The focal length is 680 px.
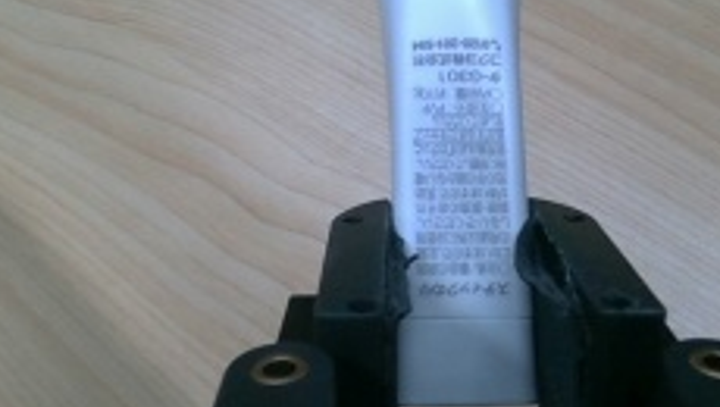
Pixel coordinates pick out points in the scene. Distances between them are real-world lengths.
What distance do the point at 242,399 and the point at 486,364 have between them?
37 millimetres

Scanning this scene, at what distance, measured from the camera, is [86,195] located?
0.244 metres

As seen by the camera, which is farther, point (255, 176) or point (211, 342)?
point (255, 176)

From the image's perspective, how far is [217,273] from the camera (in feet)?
0.735

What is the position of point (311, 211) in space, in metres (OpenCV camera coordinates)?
(-0.016, 0.003, 0.231)

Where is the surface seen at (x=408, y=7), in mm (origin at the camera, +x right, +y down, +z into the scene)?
(7, -29, 102)

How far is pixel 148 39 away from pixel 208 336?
0.129 metres

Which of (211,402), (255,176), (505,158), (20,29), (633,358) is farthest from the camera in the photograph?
(20,29)

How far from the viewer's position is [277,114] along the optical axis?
251 mm

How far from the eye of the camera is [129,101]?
0.858 ft

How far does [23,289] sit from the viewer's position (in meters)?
0.229

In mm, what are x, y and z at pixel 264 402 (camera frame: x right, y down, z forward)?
(-9, 19, 65)

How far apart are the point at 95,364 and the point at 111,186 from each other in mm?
64

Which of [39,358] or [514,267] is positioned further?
[39,358]

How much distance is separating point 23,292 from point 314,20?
144mm

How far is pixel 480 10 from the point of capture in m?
0.100

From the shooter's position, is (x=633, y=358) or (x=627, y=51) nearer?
(x=633, y=358)

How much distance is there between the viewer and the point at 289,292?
218 mm

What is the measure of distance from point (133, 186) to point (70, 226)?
0.081ft

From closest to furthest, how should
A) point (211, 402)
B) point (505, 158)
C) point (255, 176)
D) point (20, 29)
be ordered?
1. point (505, 158)
2. point (211, 402)
3. point (255, 176)
4. point (20, 29)

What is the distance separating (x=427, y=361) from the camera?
0.090 m

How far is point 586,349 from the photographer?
0.238 ft
